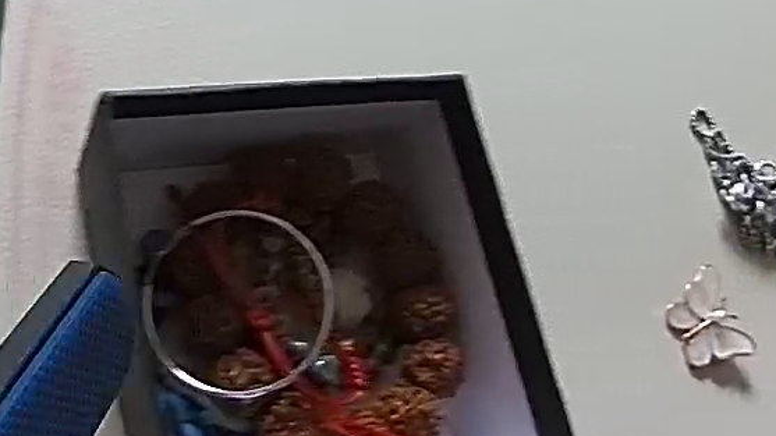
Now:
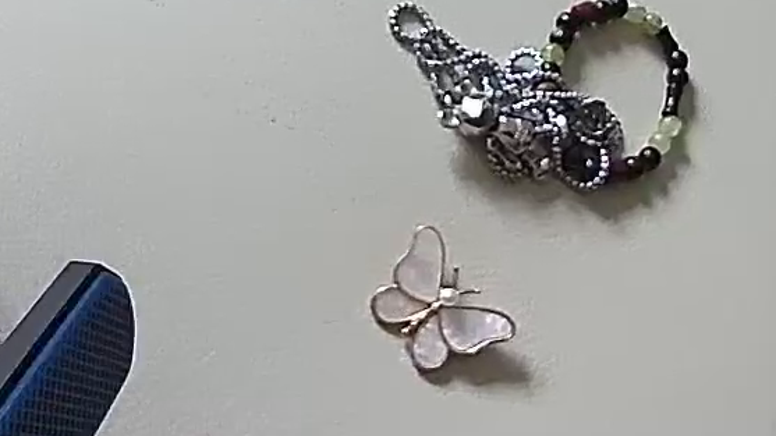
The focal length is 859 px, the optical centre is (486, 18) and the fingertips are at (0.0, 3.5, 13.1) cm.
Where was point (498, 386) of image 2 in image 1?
[731, 389]
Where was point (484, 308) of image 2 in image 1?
[737, 330]
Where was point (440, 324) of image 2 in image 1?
[709, 336]
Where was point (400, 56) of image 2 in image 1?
[693, 143]
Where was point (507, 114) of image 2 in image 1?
[762, 202]
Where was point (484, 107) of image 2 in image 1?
[746, 194]
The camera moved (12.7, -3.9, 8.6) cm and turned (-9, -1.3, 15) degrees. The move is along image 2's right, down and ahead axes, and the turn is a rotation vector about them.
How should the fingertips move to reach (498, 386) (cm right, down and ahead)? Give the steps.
In image 1: (731, 389)
Lens distortion: too large to triangulate
Depth ≈ 22.8 cm
Right of the camera ≈ 0.3 cm
Down from the camera ≈ 10.4 cm
From the fingertips = (right, down, depth) - fingertips = (0.3, 10.4, 22.8) - (0.0, 3.5, 13.1) = (0.3, 6.9, 9.7) cm
Would the fingertips close on that exact spot? no
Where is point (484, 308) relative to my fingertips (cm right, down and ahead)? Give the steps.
In image 1: (737, 330)
Lens distortion: too large to triangulate
Depth ≈ 23.3 cm
Right of the camera ≈ -0.1 cm
Down from the camera ≈ 8.2 cm
From the fingertips = (right, down, depth) - fingertips = (-0.1, 8.2, 23.3) - (0.0, 3.5, 13.1) = (-0.1, 4.7, 10.2) cm
Would the fingertips close on that exact spot? no
